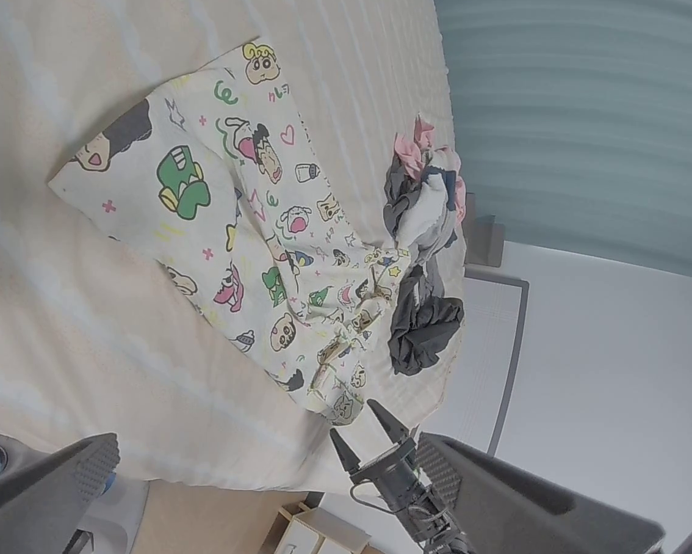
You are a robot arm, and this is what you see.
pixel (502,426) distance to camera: 1584 millimeters
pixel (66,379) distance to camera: 148 millimeters
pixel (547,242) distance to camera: 2056 millimeters
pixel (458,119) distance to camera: 1564 millimeters
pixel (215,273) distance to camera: 215 millimeters
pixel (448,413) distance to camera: 1674 millimeters
